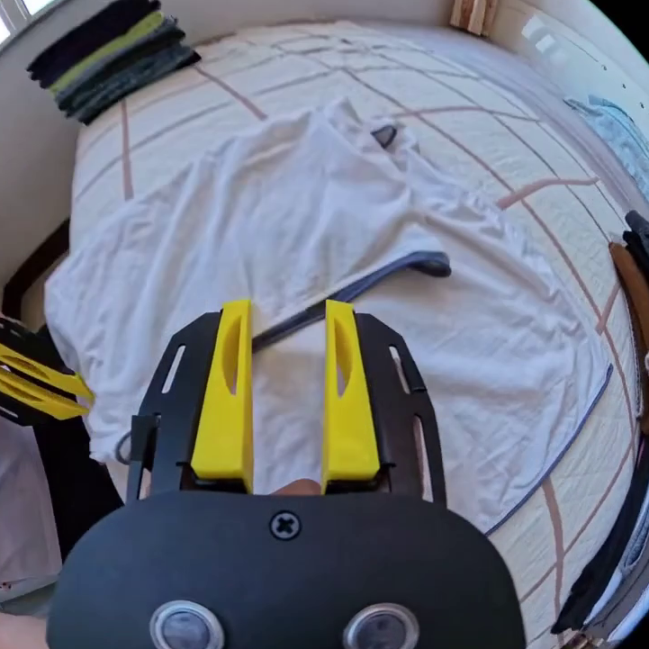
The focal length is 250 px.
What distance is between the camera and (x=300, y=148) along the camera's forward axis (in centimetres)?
26.0

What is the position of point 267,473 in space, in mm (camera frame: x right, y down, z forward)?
(-36, 101, 148)

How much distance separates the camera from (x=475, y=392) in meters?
0.177

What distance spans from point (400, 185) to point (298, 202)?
11.2 centimetres

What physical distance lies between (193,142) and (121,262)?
0.659ft

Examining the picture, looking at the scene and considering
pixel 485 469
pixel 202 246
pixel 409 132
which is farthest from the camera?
pixel 409 132

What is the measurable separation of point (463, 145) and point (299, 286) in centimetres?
33.3

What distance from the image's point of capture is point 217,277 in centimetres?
20.1

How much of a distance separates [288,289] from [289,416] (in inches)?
3.85

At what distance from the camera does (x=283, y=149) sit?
10.14 inches

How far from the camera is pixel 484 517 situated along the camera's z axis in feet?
0.451

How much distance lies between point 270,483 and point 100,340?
0.703 feet

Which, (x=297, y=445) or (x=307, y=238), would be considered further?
(x=307, y=238)

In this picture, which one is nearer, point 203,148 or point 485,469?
point 485,469

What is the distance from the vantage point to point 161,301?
0.636 feet

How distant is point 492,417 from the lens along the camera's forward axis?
0.171m

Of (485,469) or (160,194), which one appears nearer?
(485,469)

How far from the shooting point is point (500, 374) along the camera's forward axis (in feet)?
0.607

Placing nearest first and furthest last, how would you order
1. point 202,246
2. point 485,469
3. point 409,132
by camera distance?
1. point 485,469
2. point 202,246
3. point 409,132

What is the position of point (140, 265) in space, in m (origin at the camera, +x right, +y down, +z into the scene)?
(-0.182, -0.062, 0.205)

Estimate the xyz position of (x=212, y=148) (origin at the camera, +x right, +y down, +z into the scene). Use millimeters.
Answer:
(-137, -233, 261)

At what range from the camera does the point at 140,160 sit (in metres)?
0.259

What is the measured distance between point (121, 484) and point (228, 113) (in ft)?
1.651
